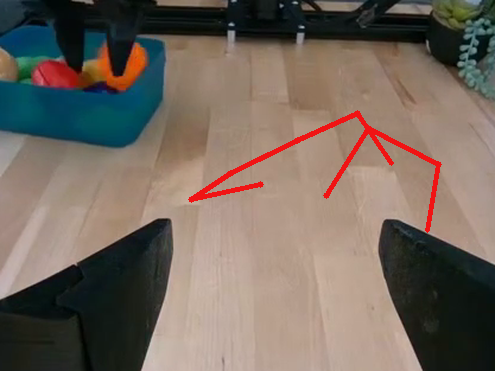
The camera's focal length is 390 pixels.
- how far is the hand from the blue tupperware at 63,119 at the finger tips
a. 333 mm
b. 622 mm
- a.
